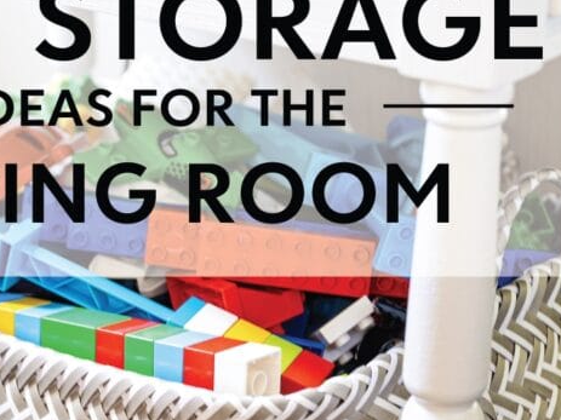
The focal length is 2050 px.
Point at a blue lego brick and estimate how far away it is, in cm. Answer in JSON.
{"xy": [85, 286], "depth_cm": 133.9}
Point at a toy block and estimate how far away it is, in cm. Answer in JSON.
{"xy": [287, 257], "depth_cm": 130.7}
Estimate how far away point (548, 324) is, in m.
1.253
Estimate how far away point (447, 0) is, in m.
1.018
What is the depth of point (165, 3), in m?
1.121
